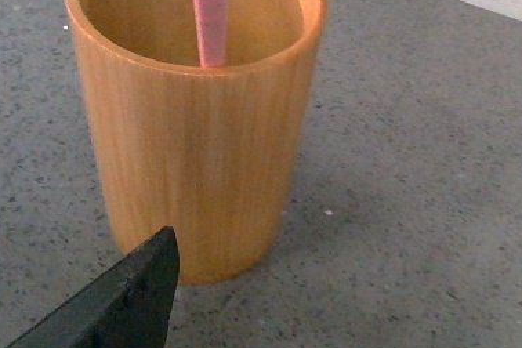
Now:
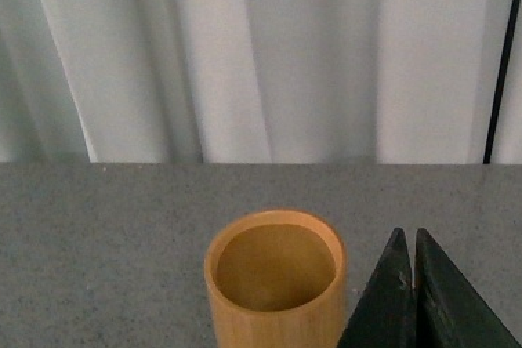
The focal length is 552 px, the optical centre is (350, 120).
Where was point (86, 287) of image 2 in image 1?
[26, 4]
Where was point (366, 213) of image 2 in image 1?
[410, 41]
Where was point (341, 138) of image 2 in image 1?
out of view
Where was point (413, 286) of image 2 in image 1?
on the gripper
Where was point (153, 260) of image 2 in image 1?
hidden
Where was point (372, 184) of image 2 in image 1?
[428, 13]
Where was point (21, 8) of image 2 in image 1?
out of view
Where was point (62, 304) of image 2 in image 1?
out of view
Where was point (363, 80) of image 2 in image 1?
out of view
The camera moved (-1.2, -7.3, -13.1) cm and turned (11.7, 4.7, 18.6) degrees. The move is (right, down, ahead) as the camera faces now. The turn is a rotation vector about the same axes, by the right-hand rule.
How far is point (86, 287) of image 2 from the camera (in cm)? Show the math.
Match in image 1: (26, 4)
Lens distortion: small
Without the rotation = (26, 4) rotated by (-11.7, -4.7, -18.6) degrees = (-40, 235)
Disparity in x = -40 - 86 = -126 px
Pixels from centre = -40 - 350 = -390 px
Depth = (focal length * move right - pixels from centre * move ahead) / disparity = (552 * (-1.2) - (-390) * (-13.1)) / (-126) = (-662.4 - 5109) / (-126) = -5771.4 / (-126) = 45.8 cm
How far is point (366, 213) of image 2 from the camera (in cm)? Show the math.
Match in image 1: (410, 41)
Lens distortion: small
Without the rotation = (410, 41) rotated by (-11.7, -4.7, -18.6) degrees = (355, 145)
Disparity in y = 145 - 213 = -68 px
Pixels from centre = 145 - 120 = 25 px
Depth = (focal length * move down - pixels from centre * move ahead) / disparity = (552 * (-7.3) - 25 * (-13.1)) / (-68) = (-4029.6 - (-327.5)) / (-68) = -3702.1 / (-68) = 54.4 cm
